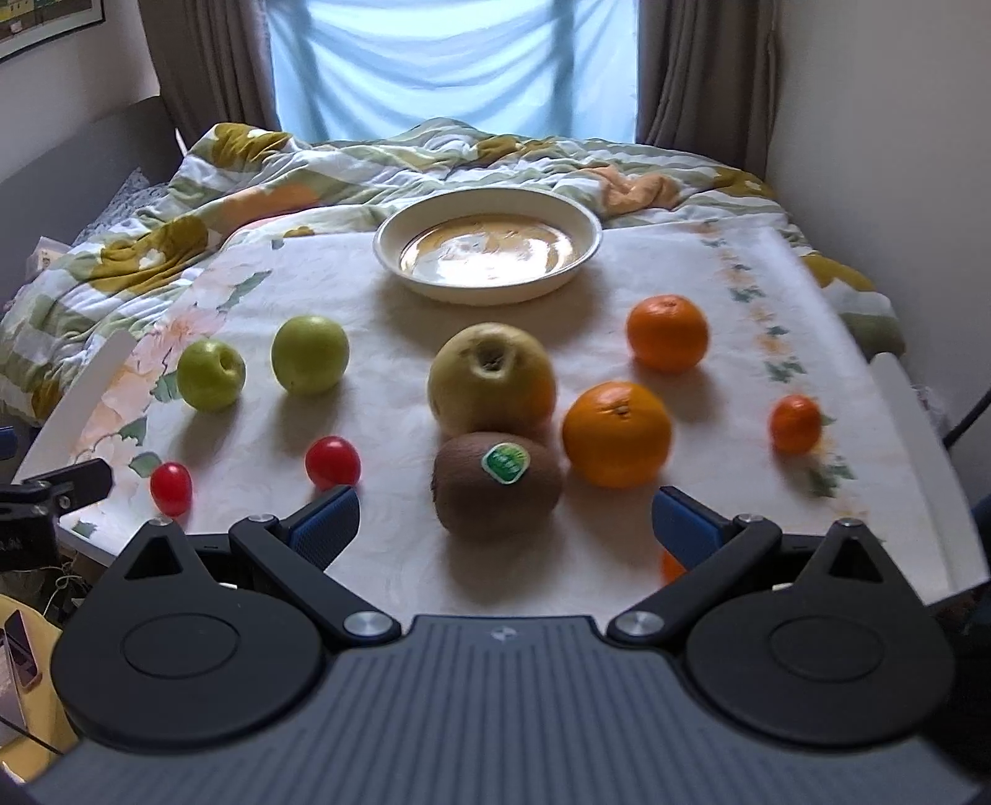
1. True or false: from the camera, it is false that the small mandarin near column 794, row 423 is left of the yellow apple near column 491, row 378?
true
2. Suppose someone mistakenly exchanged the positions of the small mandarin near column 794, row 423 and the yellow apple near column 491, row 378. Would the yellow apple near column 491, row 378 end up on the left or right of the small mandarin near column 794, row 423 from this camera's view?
right
